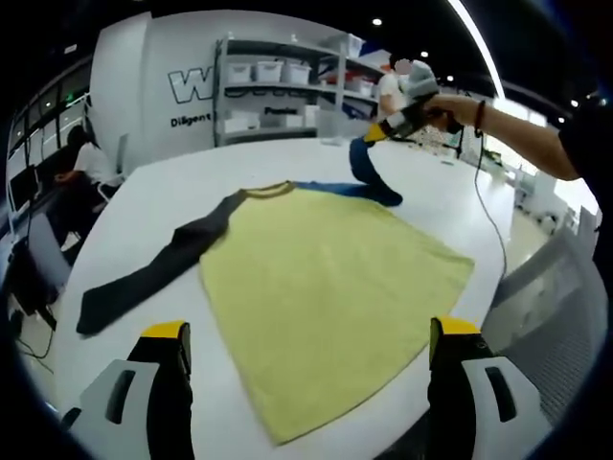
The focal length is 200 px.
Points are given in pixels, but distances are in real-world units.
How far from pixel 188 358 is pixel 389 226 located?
0.357 m

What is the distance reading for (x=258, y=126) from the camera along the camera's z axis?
214.3cm

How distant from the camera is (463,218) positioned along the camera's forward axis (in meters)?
0.420

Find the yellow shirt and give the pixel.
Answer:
(326, 277)

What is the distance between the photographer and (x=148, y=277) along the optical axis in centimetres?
20.5

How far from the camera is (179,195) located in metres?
0.427

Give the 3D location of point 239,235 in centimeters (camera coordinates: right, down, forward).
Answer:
(-11.2, 0.9, 30.8)

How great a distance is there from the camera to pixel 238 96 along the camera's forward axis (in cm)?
211.1

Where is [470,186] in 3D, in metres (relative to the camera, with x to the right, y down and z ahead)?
(0.732, -0.197, 0.705)

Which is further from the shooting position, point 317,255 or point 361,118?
point 361,118

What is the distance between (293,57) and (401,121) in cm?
292.4

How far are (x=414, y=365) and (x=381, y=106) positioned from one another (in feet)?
6.523

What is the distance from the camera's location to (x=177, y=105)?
1.723m

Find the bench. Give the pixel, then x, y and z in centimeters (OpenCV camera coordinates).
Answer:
(143,201), at (-44.7, -7.4, 40.3)

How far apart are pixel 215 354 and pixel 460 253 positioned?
397 millimetres

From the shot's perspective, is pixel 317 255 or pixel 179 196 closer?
pixel 317 255

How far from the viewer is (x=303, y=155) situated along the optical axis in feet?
2.584

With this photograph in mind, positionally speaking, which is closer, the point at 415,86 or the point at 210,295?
the point at 210,295

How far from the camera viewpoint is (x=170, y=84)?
4.940 ft
